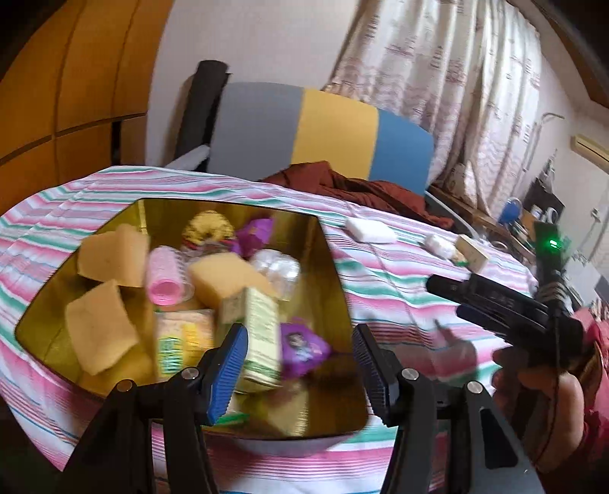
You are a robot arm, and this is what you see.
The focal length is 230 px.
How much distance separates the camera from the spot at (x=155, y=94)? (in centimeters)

88.5 cm

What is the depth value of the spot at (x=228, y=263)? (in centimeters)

22.1 cm

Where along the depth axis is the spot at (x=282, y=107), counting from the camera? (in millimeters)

877 mm

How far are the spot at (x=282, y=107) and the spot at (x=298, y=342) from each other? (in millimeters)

1052 mm

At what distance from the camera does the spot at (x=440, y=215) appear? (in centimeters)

102.5 cm

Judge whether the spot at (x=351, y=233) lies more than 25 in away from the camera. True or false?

False

